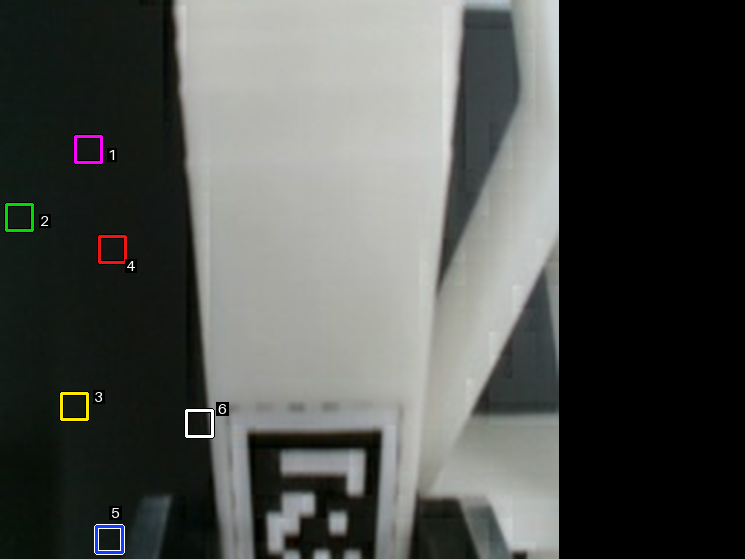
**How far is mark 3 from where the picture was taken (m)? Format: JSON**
{"answer_m": 0.194}

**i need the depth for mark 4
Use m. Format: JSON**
{"answer_m": 0.200}

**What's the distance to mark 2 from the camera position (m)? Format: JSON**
{"answer_m": 0.197}

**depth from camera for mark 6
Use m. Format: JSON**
{"answer_m": 0.199}

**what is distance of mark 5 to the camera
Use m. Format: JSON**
{"answer_m": 0.192}

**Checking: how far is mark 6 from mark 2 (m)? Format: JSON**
{"answer_m": 0.091}

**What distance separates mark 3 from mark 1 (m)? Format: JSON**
{"answer_m": 0.062}

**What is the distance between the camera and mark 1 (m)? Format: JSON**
{"answer_m": 0.201}

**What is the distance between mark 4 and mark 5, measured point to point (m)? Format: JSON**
{"answer_m": 0.069}

